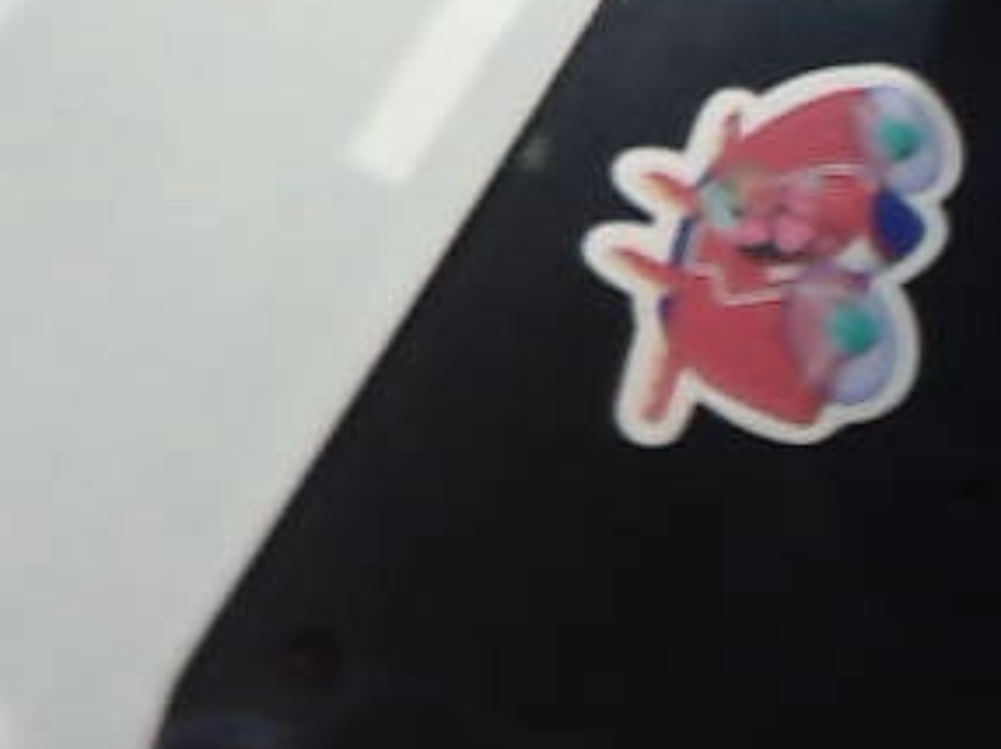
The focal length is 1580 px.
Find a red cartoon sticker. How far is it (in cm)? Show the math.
Location: (796, 211)
Edge pixels: (586, 255), (932, 255)
Apparent size = 932 − 586 = 346 px
Actual size ≈ 3.5 cm
Distance = focal length × actual size ÷ apparent size = 1580 × 3.5 ÷ 346 = 16.0 cm
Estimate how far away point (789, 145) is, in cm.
16.3
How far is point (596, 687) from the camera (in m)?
0.129
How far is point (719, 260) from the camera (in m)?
0.153
